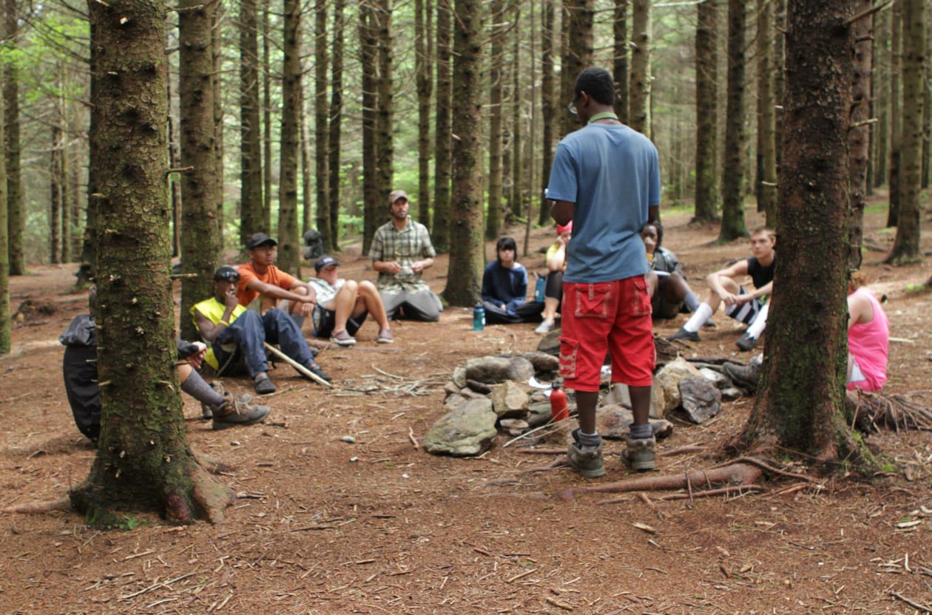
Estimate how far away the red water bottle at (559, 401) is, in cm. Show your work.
Edge pixels: (555, 381), (561, 420)
Physical size ≈ 26.2 cm
Size in the image = √((561 - 555)² + (420 - 381)²) = 39 px
Focal length ≈ 780 px
Distance from the camera = focal length × physical size / size in the image = 780 × 26.2 / 39 = 524.0 cm
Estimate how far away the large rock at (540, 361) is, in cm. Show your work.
Edge pixels: (522, 356), (558, 361)
Physical size ≈ 30.3 cm
Size in the image = √((558 - 522)² + (361 - 356)²) = 36 px
Distance from the camera = focal length × physical size / size in the image = 780 × 30.3 / 36 = 656.5 cm
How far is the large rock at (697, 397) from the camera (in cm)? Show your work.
Edge pixels: (699, 376), (699, 423)
Physical size ≈ 32.1 cm
Size in the image = 423 - 376 = 47 px
Distance from the camera = focal length × physical size / size in the image = 780 × 32.1 / 47 = 532.7 cm
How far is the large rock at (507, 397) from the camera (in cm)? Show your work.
Edge pixels: (488, 397), (529, 397)
Physical size ≈ 27.8 cm
Size in the image = 529 - 488 = 41 px
Distance from the camera = focal length × physical size / size in the image = 780 × 27.8 / 41 = 528.9 cm
